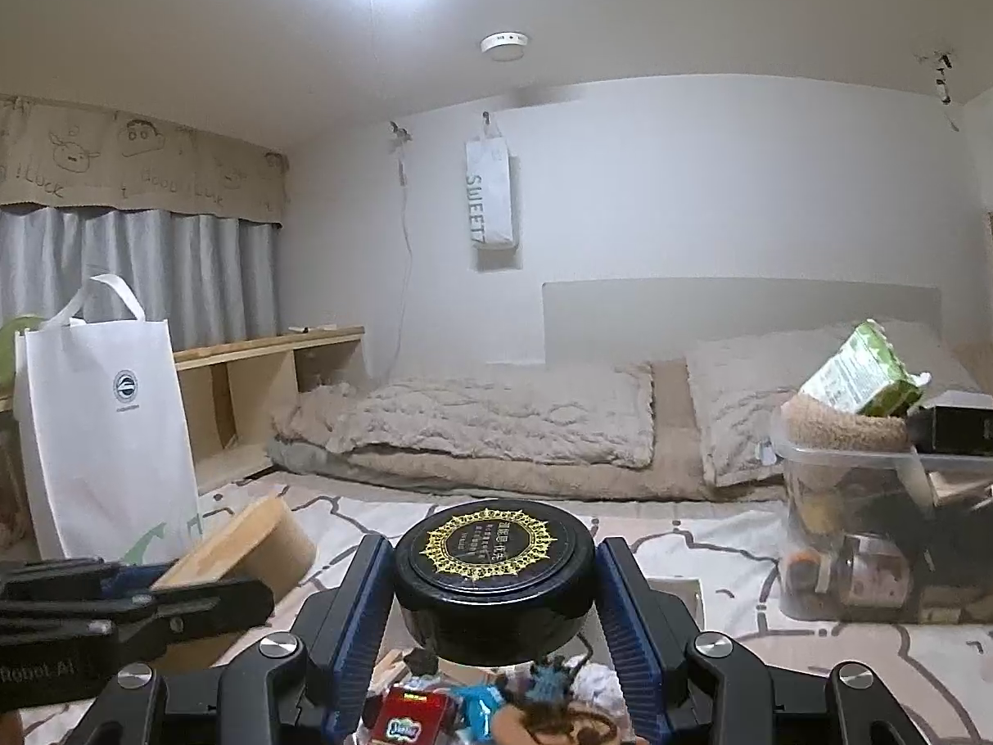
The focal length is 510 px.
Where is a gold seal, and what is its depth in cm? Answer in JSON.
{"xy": [489, 542], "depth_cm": 11.4}
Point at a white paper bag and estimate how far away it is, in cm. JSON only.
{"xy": [489, 154], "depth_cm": 116.2}
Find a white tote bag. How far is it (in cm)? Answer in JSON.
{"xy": [97, 398], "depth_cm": 49.7}
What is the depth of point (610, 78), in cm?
110.9
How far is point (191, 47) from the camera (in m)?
0.689
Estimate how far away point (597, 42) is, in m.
0.931
